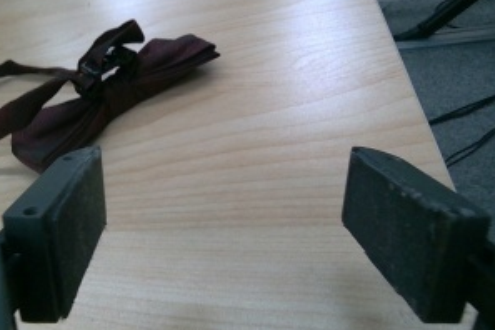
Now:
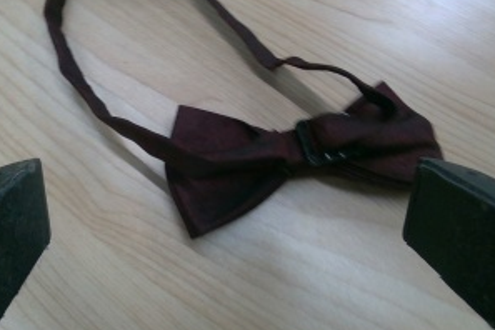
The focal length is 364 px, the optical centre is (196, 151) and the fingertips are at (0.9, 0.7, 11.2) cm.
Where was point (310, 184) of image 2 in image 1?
[134, 111]
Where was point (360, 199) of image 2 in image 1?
[174, 99]
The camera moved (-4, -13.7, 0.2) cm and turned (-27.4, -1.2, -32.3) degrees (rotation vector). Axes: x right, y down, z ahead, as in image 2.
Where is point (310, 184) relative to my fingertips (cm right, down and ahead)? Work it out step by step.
In image 1: (134, 111)
Lens distortion: small
Corrected for the turn = (134, 111) rotated by (27.4, 1.2, 32.3) degrees = (222, -114)
Disparity in y = -114 - 184 = -298 px
Pixels from centre = -114 - 151 = -265 px
Depth = (focal length * move down - pixels from centre * move ahead) / disparity = (364 * (-13.7) - (-265) * 0.2) / (-298) = (-4986.8 - (-53)) / (-298) = -4933.8 / (-298) = 16.6 cm
Right of the camera = (x - centre x) * depth / focal length = (310 - 196) * 16.6 / 364 = 5.2 cm
Down from the camera = (y - centre y) * depth / focal length = (184 - 151) * 16.6 / 364 = 1.5 cm
Offset = (right, down, depth) - fingertips = (5.2, 1.5, 16.6) - (0.9, 0.7, 11.2) = (4.3, 0.8, 5.4) cm
Between the fingers? no
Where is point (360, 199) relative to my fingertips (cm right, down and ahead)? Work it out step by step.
In image 1: (174, 99)
Lens distortion: small
Corrected for the turn = (174, 99) rotated by (27.4, 1.2, 32.3) degrees = (271, -100)
Disparity in y = -100 - 199 = -299 px
Pixels from centre = -100 - 151 = -251 px
Depth = (focal length * move down - pixels from centre * move ahead) / disparity = (364 * (-13.7) - (-251) * 0.2) / (-299) = (-4986.8 - (-50.2)) / (-299) = -4936.6 / (-299) = 16.5 cm
Right of the camera = (x - centre x) * depth / focal length = (360 - 196) * 16.5 / 364 = 7.4 cm
Down from the camera = (y - centre y) * depth / focal length = (199 - 151) * 16.5 / 364 = 2.2 cm
Offset = (right, down, depth) - fingertips = (7.4, 2.2, 16.5) - (0.9, 0.7, 11.2) = (6.5, 1.5, 5.3) cm
Between the fingers? no
